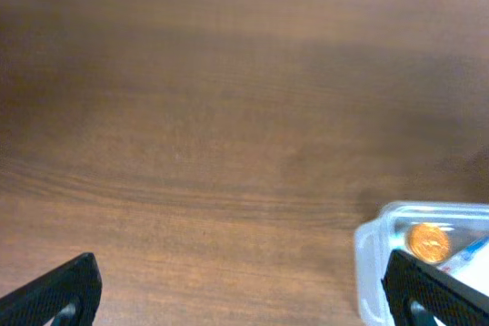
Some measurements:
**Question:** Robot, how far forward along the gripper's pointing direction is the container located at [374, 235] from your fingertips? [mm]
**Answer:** 147 mm

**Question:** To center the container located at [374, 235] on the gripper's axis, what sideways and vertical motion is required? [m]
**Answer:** 0.121 m to the right, 0.110 m down

